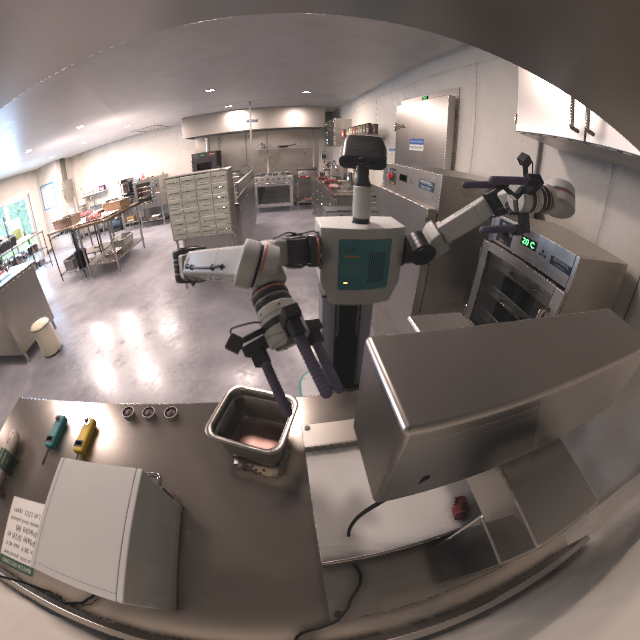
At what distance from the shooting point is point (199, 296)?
3052 mm

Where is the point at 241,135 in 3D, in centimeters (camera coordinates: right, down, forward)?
(-191.7, -450.7, 584.0)

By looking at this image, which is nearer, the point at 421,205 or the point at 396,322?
the point at 421,205

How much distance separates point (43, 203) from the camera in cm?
481.6

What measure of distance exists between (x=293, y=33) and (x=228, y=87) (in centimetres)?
207.3

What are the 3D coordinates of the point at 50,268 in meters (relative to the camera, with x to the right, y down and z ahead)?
(-6.041, -1.154, 4.353)

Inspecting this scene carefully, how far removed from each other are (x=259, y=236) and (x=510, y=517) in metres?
5.070

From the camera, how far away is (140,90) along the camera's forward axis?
207.3 cm

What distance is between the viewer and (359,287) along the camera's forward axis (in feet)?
3.391

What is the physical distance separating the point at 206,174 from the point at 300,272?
1635 mm

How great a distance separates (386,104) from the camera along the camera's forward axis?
2.876m

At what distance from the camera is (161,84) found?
82.58 inches

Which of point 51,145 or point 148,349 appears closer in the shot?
point 148,349

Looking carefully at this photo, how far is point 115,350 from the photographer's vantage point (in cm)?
223.2

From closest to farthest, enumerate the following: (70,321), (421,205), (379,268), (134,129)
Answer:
1. (379,268)
2. (421,205)
3. (70,321)
4. (134,129)

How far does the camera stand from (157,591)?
25.8 centimetres

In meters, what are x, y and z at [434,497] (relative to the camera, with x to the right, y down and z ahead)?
(0.215, 0.334, 0.440)

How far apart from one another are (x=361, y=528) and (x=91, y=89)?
3.601 m

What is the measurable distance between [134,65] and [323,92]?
3.172 meters

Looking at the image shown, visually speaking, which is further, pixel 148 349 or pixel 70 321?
pixel 70 321

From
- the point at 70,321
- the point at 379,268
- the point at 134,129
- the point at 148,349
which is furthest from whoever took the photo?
the point at 134,129

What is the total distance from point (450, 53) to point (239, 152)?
19.323ft

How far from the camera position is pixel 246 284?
1.520 feet
